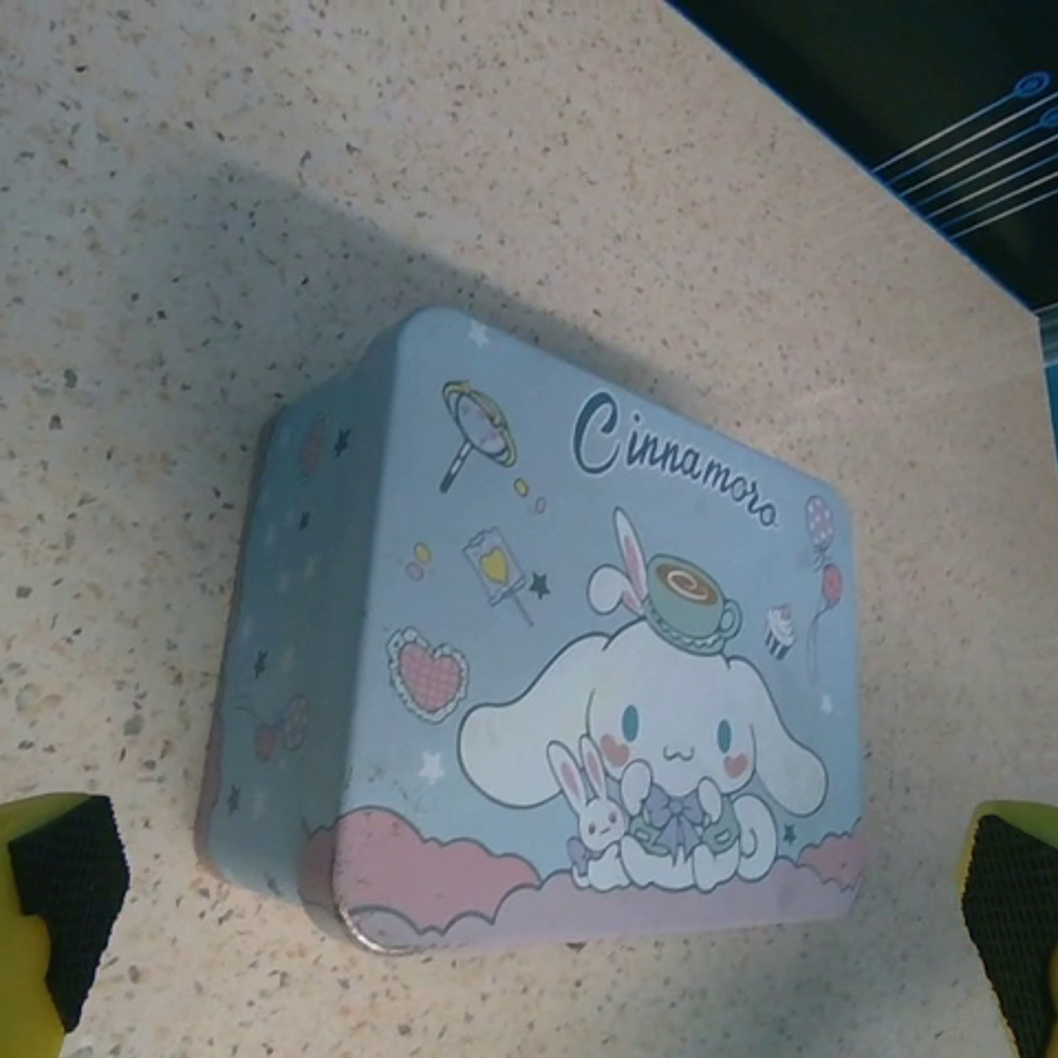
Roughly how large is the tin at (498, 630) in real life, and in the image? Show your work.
True span ~ 18.4 cm
Edge pixels: (228, 630), (854, 630)
Span in the image = 854 - 228 = 626 px
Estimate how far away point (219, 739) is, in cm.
20.4
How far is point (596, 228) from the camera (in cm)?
34.4
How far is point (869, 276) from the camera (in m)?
0.50
